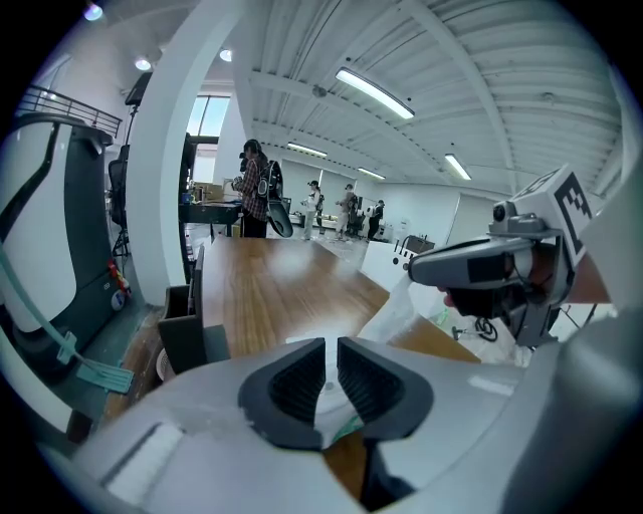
Operator: How far into the scene is the spot at (253, 306), counting from the camera? Reply in plain English.
Robot: Depth: 1 ft.
Operator: Give the depth of the spot at (394, 150) relative to the camera. Reply in plain English.
Robot: I'd estimate 10 ft.
Operator: Check: the spot at (246, 129) nearer than 4 ft to camera?
Robot: no
Operator: What's the z-distance of the spot at (390, 156) from the camera? Reply in plain English.
Robot: 11 ft.
Operator: Not the pixel distance, the real one: how far is the spot at (329, 298) from the spot at (246, 129)? Reply in plain English.
Robot: I'd say 15 ft.
Operator: How far back from the lens is the spot at (456, 203)? Reply in plain English.
Robot: About 11 ft.
